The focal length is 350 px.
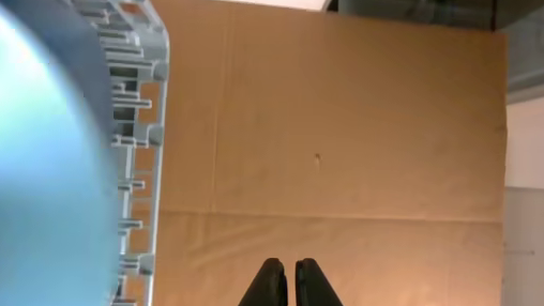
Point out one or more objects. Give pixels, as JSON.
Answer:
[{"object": "cup", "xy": [11, 153]}]

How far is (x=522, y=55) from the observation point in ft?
3.536

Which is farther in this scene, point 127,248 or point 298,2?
point 298,2

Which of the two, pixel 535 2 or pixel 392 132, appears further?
pixel 535 2

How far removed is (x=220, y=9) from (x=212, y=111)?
20.0 centimetres

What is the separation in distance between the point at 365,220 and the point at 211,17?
19.51 inches

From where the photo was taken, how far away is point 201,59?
2.199ft

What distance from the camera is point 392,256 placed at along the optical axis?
0.677 m

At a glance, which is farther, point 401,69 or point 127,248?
point 401,69

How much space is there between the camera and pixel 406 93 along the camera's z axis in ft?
2.257

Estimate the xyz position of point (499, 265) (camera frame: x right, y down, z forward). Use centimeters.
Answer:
(47.2, 23.4, 68.8)

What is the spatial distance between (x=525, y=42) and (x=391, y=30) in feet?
2.319

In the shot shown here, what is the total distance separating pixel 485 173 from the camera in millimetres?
691

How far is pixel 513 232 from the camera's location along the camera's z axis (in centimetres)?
115.2

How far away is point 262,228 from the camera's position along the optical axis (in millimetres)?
667

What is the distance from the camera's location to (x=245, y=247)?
2.180 ft

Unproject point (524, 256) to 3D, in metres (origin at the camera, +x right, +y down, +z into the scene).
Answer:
(0.882, 0.362, 1.155)

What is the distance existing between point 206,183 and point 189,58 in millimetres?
239
